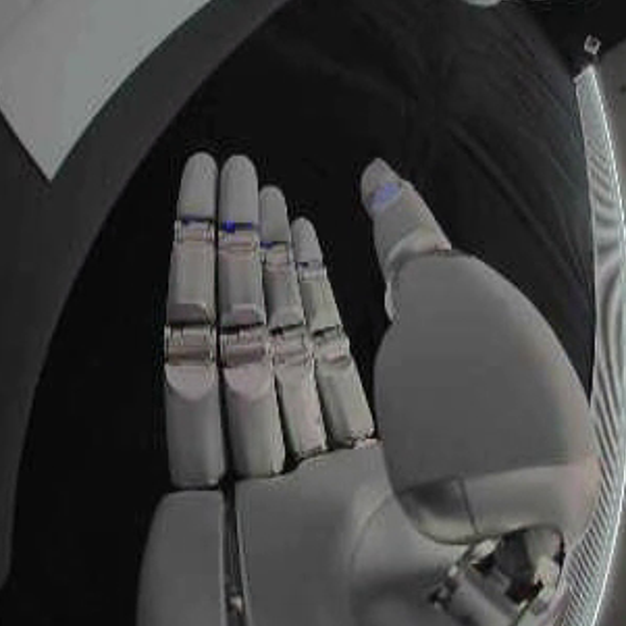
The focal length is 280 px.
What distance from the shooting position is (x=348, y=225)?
2.003ft

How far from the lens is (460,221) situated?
0.728 meters

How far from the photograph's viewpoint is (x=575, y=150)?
1140 mm

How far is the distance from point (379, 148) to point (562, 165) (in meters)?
1.261

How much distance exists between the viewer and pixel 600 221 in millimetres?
1022

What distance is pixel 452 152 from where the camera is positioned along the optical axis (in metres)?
0.763

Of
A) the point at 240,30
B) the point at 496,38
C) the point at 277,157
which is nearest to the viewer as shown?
the point at 240,30

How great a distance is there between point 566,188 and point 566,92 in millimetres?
1169

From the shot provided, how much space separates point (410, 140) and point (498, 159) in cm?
43.8

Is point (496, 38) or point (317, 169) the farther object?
point (496, 38)

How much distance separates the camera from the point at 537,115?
102.6cm

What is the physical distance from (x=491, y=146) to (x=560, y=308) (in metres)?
0.602

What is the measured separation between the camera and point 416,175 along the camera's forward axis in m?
0.703

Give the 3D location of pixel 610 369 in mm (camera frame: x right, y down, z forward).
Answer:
(1301, 248, 771)

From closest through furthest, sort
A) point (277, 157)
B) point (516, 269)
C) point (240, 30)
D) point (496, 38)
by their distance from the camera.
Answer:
1. point (240, 30)
2. point (277, 157)
3. point (516, 269)
4. point (496, 38)

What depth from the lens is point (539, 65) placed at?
3.957ft

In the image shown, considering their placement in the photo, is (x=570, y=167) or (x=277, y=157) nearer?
(x=277, y=157)

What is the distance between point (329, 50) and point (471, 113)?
57.8 cm

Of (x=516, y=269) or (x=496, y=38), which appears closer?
(x=516, y=269)

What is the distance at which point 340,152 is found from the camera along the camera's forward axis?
641mm

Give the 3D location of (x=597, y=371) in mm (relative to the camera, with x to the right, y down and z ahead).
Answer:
(1256, 254, 816)

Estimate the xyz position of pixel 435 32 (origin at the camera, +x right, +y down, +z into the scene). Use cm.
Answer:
(46.9, -95.2, 85.4)

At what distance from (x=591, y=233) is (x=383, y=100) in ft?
4.667
